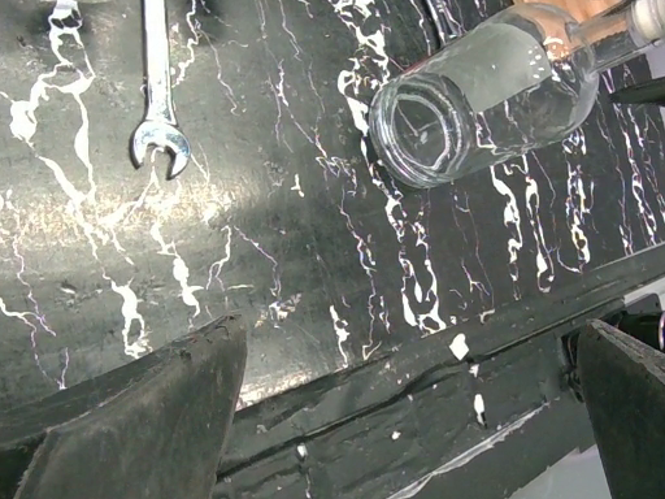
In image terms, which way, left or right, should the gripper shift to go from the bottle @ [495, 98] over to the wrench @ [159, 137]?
Left
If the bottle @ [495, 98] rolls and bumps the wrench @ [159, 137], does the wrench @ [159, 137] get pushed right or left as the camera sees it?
Left
